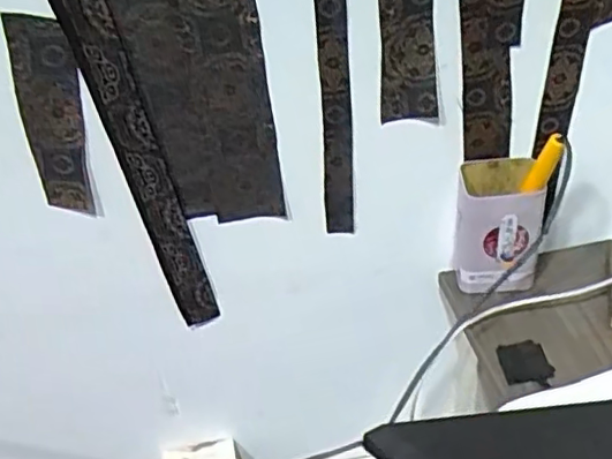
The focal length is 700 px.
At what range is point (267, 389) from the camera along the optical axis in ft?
2.582

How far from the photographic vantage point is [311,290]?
722 millimetres

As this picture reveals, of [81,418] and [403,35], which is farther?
[81,418]

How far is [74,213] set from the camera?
2.073ft

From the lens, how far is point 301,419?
81.4 centimetres

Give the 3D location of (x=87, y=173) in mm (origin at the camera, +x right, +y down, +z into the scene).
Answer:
(-188, -48, 605)

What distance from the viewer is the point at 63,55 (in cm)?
54.9

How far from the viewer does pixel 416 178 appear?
671 mm

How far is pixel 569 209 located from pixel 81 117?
485 millimetres

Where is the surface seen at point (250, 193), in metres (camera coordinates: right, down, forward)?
(-0.051, -0.033, 0.645)

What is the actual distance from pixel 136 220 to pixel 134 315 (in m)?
0.120

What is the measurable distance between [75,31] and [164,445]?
49.5cm

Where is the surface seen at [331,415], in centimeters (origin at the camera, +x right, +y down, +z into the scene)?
(2.9, 21.5, 81.4)

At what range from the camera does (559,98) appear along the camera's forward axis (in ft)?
2.101

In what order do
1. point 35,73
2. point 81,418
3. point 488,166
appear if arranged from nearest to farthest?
point 35,73, point 488,166, point 81,418

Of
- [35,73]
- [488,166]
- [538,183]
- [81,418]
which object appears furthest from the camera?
[81,418]

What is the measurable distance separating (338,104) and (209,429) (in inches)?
16.59

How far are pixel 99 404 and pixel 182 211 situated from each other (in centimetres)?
27.5

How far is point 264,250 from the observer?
690 mm

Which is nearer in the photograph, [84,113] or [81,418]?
[84,113]

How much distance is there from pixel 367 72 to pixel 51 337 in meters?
0.412

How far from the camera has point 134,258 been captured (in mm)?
667

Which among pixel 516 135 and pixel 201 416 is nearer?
pixel 516 135
